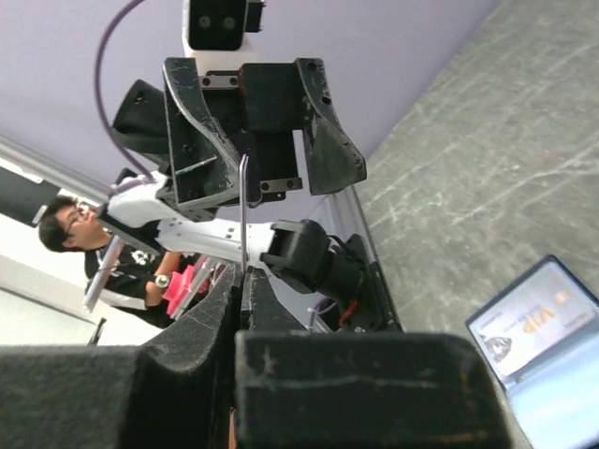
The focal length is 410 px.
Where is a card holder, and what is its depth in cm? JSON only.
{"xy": [569, 360], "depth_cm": 29.9}
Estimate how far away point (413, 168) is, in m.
0.629
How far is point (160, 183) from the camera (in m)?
0.475
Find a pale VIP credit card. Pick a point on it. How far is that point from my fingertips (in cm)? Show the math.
Where the fingertips would meet: at (248, 273), depth ≈ 14.9 cm
Pale VIP credit card: at (541, 312), depth ≈ 33.3 cm
Forward = object depth - fingertip depth = 33.3 - 14.9 = 18.4 cm
Right of the fingertips ≈ 23.6 cm
Down from the fingertips ≈ 5.6 cm
Total distance = √(forward² + right² + down²) = √(18.4² + 23.6² + 5.6²) = 30.4 cm
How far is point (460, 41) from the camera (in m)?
0.680
